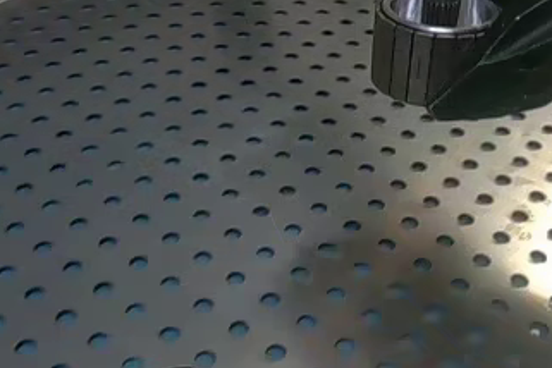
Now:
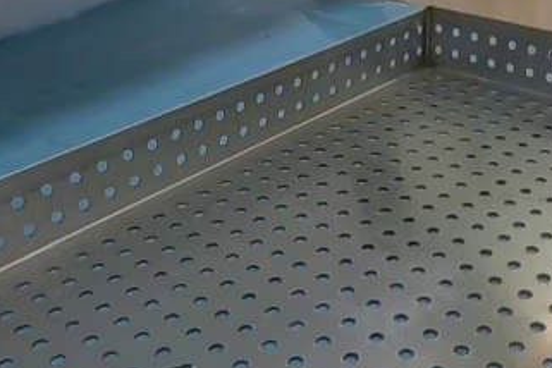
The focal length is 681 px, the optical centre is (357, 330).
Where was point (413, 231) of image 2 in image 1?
[253, 72]
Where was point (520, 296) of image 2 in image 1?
[358, 139]
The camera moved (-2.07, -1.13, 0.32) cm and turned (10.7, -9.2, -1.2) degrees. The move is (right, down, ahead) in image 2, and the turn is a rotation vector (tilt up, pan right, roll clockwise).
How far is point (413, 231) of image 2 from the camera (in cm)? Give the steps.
Match in image 1: (253, 72)
Lens distortion: small
Corrected for the turn = (253, 72) rotated by (-10.7, 9.2, 1.2) degrees = (370, 211)
Disparity in x = 370 - 413 = -43 px
Pixels from centre = 370 - 357 = 13 px
Depth = (focal length · move right - pixels from centre · move ahead) / disparity = (681 · (-2.07) - 13 · 0.32) / (-43) = (-1409.67 - 4.16) / (-43) = -1413.83 / (-43) = 32.9 cm
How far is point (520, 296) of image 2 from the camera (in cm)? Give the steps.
Match in image 1: (358, 139)
Lens distortion: small
Corrected for the turn = (358, 139) rotated by (-10.7, 9.2, 1.2) degrees = (469, 271)
Disparity in x = 469 - 520 = -51 px
Pixels from centre = 469 - 357 = 112 px
Depth = (focal length · move right - pixels from centre · move ahead) / disparity = (681 · (-2.07) - 112 · 0.32) / (-51) = (-1409.67 - 35.84) / (-51) = -1445.51 / (-51) = 28.3 cm
